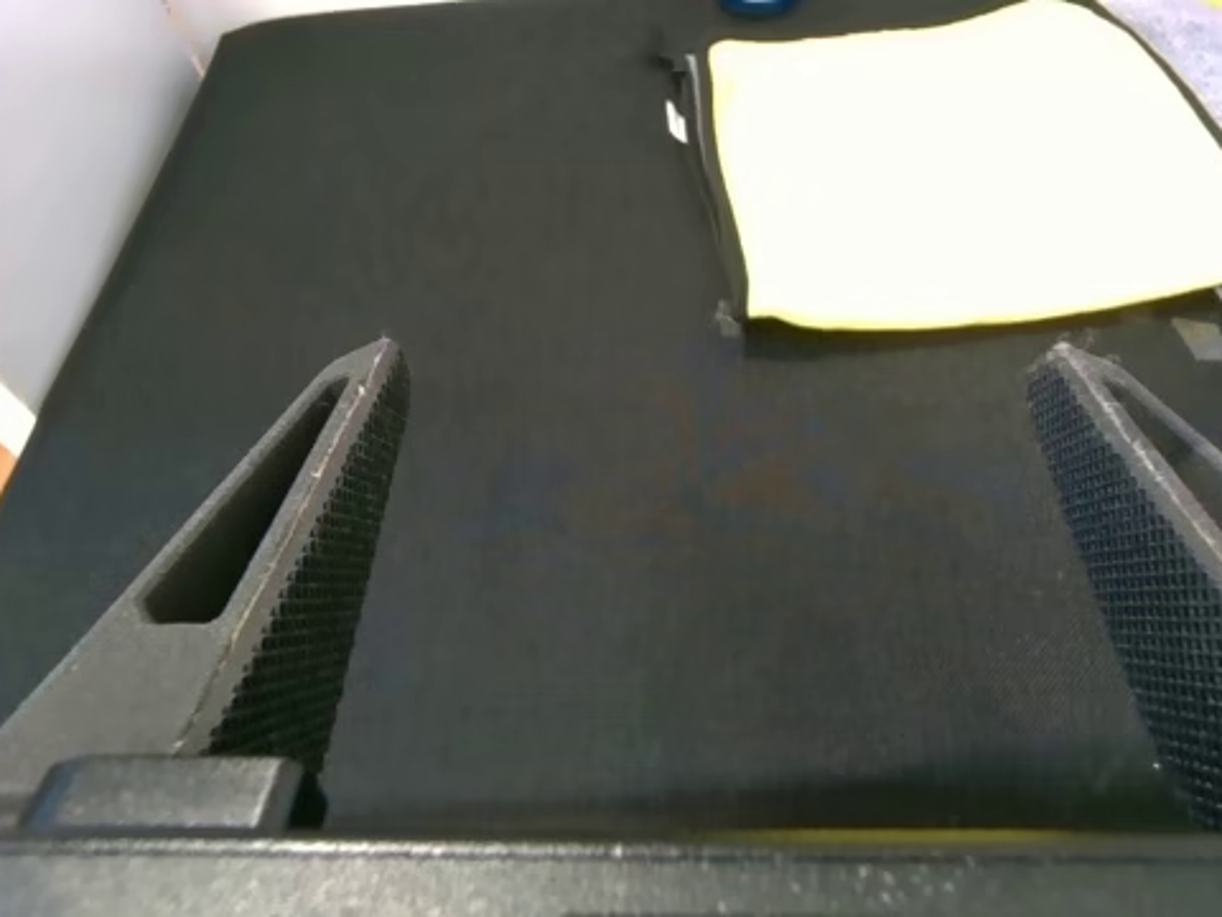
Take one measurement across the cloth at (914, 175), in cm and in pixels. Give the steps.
Real size ≈ 28.5 cm
Edges: (729, 200), (1213, 135)
Apparent size = √((1213 − 729)² + (200 − 135)²) = 488 px
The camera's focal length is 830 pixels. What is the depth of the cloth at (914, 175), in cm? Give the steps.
Depth = focal length × real size / apparent size = 830 × 28.5 / 488 = 48.5 cm
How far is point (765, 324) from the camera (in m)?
0.433
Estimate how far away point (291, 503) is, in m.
0.091
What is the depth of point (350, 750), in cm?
30.7
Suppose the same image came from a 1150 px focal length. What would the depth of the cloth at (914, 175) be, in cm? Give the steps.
Depth = focal length × real size / apparent size = 1150 × 28.5 / 488 = 67.2 cm
